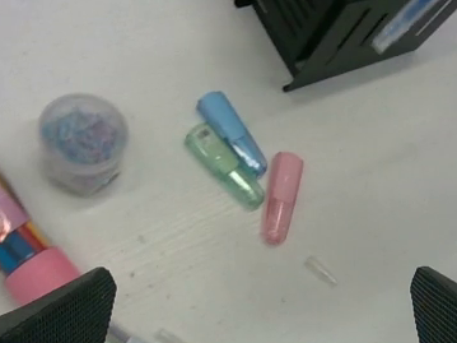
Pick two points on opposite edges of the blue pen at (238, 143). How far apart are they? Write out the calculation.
Actual size ≈ 8.5 cm
Endpoints: (206, 94), (260, 176)
Apparent size = √((260 − 206)² + (176 − 94)²) = 98 px
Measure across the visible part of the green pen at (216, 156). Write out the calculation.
Actual size ≈ 8.5 cm
Endpoints: (191, 129), (261, 203)
Apparent size = √((261 − 191)² + (203 − 129)²) = 102 px
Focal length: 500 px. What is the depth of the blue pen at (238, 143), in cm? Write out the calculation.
Depth = focal length × actual size ÷ apparent size = 500 × 8.5 ÷ 98 = 43.4 cm
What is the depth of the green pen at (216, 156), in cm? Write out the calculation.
Depth = focal length × actual size ÷ apparent size = 500 × 8.5 ÷ 102 = 41.7 cm
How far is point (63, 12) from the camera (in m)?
0.421
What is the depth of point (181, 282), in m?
0.387
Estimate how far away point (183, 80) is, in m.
0.444
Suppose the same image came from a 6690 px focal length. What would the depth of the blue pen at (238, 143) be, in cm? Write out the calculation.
Depth = focal length × actual size ÷ apparent size = 6690 × 8.5 ÷ 98 = 580.3 cm
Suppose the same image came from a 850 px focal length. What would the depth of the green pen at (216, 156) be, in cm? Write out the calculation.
Depth = focal length × actual size ÷ apparent size = 850 × 8.5 ÷ 102 = 70.8 cm
